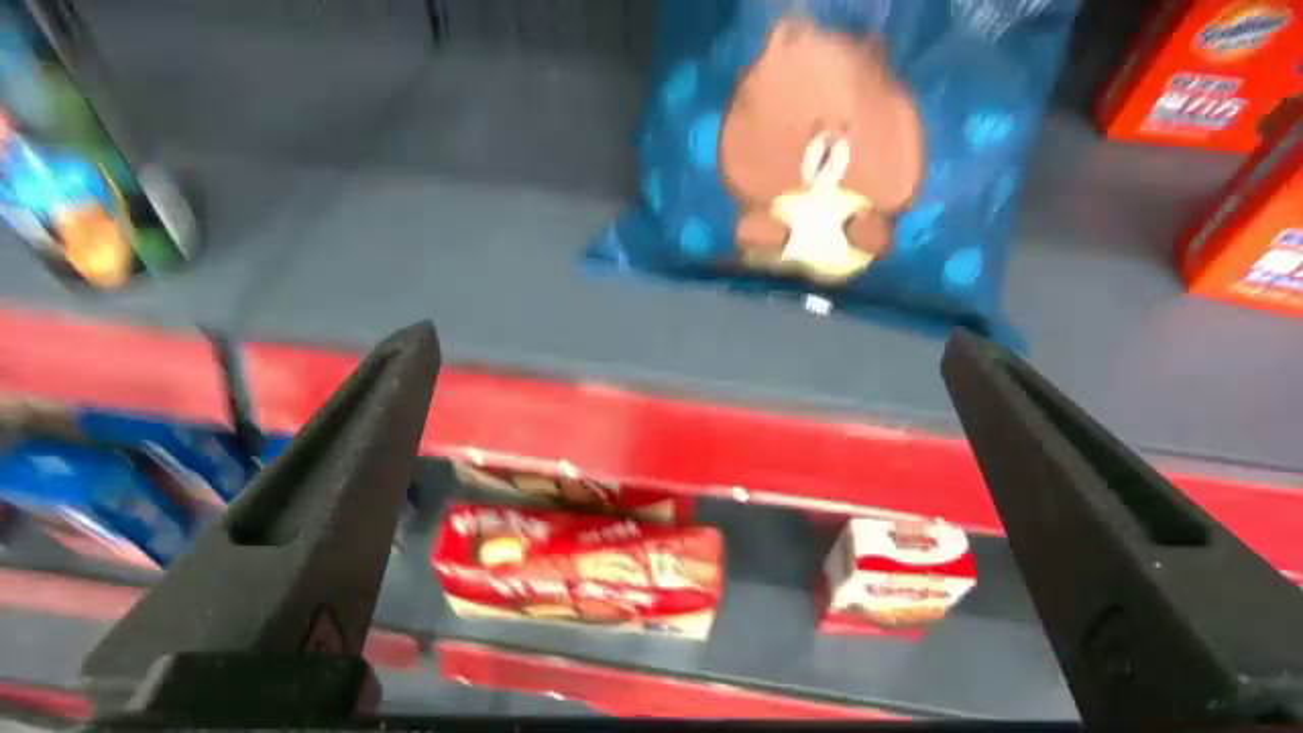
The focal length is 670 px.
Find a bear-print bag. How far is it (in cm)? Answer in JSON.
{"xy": [843, 119], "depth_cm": 27.8}
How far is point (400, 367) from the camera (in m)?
0.11
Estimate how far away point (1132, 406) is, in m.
0.30
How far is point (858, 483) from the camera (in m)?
0.30
